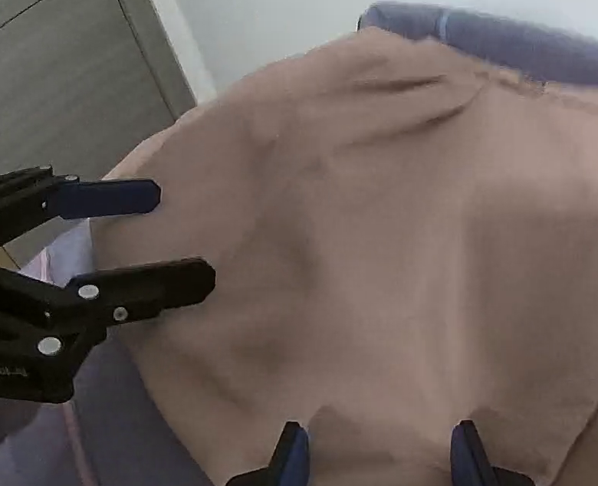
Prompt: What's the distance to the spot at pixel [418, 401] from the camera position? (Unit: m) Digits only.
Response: 0.118

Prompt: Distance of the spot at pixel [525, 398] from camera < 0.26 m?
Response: Yep.

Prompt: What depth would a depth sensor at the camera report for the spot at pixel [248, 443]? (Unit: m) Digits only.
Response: 0.129

